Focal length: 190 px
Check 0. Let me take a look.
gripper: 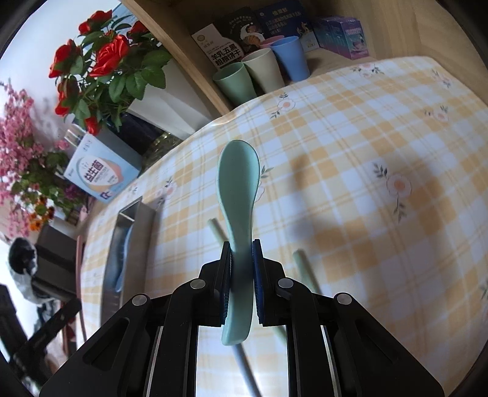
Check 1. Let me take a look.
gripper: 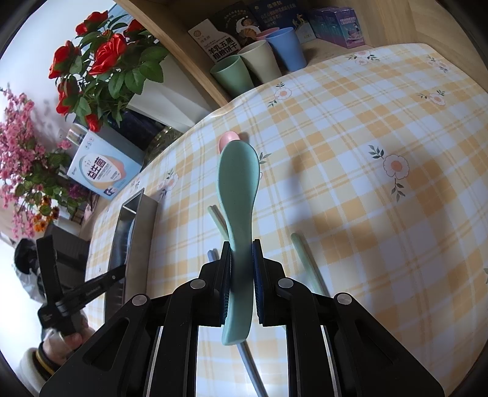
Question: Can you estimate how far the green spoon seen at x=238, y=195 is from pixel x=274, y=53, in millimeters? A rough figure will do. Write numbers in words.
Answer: three hundred ninety-one millimetres

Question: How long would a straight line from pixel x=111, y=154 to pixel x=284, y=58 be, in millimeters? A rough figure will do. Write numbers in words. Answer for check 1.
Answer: five hundred fifty-nine millimetres

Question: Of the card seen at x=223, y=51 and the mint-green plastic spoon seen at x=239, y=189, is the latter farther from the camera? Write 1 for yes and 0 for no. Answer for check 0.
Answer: 0

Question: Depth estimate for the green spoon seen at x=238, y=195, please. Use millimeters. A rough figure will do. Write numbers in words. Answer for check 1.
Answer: one hundred twenty-nine millimetres

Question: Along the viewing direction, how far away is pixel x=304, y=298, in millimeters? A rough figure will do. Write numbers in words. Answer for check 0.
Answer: sixty-five millimetres

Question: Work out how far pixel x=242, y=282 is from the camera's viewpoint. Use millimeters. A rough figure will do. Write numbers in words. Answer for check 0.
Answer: one hundred two millimetres

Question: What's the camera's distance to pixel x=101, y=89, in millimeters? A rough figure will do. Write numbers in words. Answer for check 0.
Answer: two hundred thirteen millimetres

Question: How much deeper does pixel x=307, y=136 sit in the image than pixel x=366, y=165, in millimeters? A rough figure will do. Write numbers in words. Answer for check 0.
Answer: sixty-three millimetres

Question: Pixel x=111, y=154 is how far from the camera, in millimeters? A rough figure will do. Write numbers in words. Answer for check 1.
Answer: four hundred eighty-one millimetres

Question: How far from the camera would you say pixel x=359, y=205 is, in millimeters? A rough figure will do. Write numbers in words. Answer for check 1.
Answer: one hundred forty-seven millimetres

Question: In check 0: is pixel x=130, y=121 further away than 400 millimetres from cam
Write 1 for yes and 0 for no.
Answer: 1

